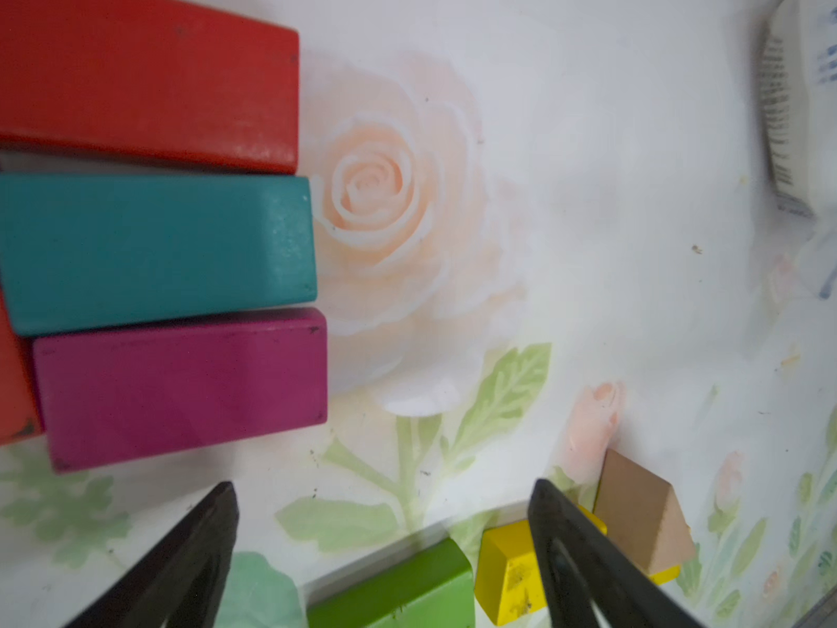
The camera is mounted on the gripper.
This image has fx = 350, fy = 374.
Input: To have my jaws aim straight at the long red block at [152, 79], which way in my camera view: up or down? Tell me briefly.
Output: Looks like up.
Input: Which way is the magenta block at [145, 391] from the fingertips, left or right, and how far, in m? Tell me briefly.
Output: Approximately 0.055 m to the left.
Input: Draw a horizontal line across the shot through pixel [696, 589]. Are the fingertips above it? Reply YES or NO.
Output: YES.
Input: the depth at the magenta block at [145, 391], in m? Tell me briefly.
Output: Around 0.080 m.
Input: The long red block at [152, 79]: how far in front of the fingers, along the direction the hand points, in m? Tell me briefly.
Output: Around 0.023 m forward.
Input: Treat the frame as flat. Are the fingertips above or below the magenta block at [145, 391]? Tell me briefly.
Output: The fingertips appear below the magenta block at [145, 391] in the frame.
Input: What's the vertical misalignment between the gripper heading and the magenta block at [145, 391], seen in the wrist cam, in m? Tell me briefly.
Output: Looks like 0.035 m up.
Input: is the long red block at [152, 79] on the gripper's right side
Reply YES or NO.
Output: NO
